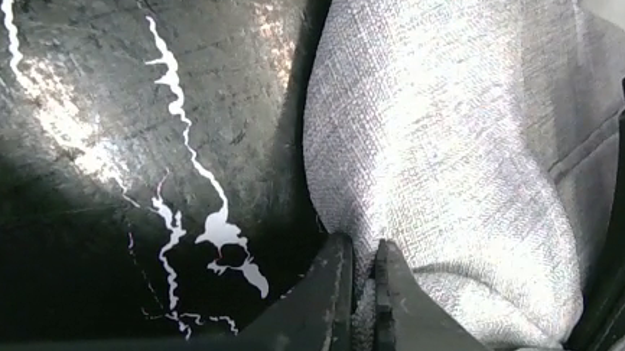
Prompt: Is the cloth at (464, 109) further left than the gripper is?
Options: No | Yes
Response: No

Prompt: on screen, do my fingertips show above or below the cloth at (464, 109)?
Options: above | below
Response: below

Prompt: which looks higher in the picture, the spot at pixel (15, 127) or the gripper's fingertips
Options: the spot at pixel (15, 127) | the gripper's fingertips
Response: the spot at pixel (15, 127)

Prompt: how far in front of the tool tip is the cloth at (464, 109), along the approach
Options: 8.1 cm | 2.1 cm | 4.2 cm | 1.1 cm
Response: 4.2 cm

